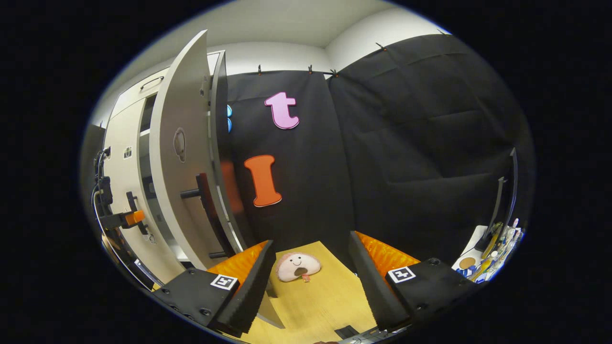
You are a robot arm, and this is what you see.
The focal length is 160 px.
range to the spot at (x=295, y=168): 0.955 metres.
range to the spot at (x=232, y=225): 0.351 metres.
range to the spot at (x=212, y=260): 0.151 metres.
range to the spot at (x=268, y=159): 0.890 metres.
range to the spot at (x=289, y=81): 0.925 metres.
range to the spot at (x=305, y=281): 0.575 metres.
